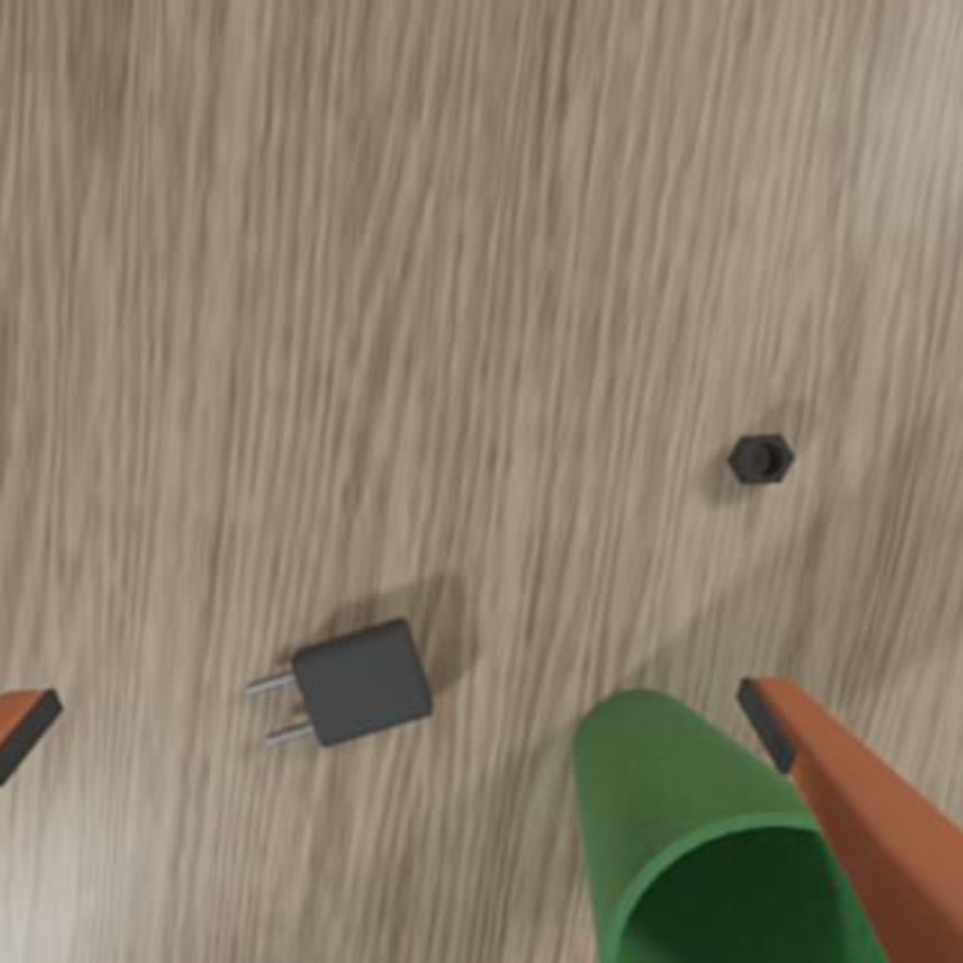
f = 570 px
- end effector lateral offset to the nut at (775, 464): 11.4cm to the right
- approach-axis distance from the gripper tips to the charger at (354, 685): 7.2cm
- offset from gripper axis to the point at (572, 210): 4.7cm to the right; 6.6cm up
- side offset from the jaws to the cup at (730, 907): 8.6cm to the right
